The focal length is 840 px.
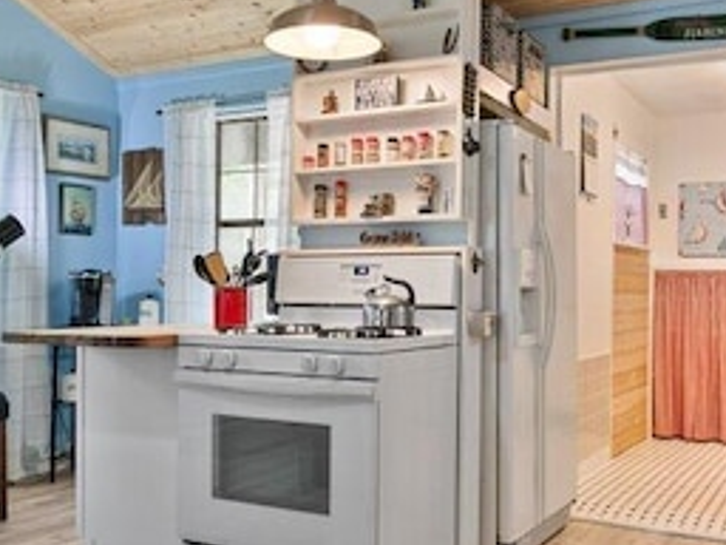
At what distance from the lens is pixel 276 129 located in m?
4.92

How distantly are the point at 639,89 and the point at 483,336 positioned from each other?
3200mm

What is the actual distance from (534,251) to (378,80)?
961 millimetres

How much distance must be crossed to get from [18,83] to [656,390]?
478 cm

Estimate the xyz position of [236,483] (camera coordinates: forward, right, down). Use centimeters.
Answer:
(281, -40, 69)

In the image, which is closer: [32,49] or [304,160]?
[304,160]

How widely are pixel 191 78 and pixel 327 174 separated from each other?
2.13 metres

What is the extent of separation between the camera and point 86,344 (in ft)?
9.52

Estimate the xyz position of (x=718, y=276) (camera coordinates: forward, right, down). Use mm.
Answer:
(6053, 2667, 29)

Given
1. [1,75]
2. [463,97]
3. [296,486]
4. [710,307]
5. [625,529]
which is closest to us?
[296,486]

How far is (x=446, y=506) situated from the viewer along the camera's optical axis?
9.86ft

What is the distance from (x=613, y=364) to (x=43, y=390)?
354 centimetres

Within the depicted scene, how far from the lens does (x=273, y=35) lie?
288 centimetres

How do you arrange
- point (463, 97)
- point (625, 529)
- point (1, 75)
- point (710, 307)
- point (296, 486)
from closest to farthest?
1. point (296, 486)
2. point (463, 97)
3. point (625, 529)
4. point (1, 75)
5. point (710, 307)

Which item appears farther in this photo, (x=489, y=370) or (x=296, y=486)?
(x=489, y=370)

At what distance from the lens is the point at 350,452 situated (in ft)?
8.51

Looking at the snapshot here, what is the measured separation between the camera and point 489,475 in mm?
3270

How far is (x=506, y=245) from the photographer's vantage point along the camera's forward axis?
328 centimetres

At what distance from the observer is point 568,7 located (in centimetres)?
397

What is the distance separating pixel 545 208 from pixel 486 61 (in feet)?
2.23

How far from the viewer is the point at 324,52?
3018mm

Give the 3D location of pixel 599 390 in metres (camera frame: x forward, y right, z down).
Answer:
(5.21, 1.51, 0.74)

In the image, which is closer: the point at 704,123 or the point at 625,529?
the point at 625,529
